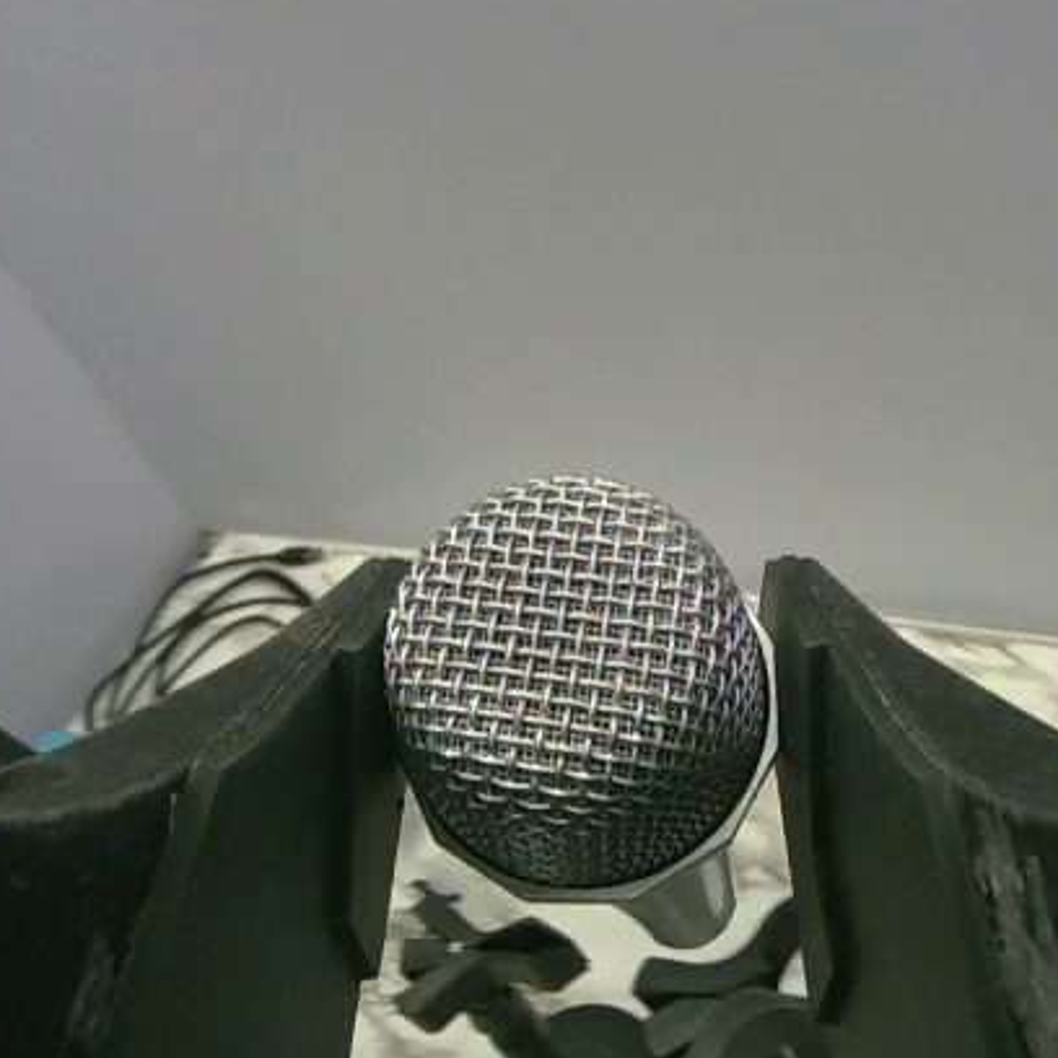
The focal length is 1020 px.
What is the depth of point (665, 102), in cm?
55.3
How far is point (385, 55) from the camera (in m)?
0.59
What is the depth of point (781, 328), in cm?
63.3
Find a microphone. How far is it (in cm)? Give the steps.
Location: (576, 654)
Endpoints: (526, 897), (634, 491)
Span in the image = sqrt((634 - 526)^2 + (897 - 491)^2) = 420 px
Real span ≈ 4.6 cm
Depth = focal length * real span / span in the image = 1020 * 4.6 / 420 = 11.2 cm
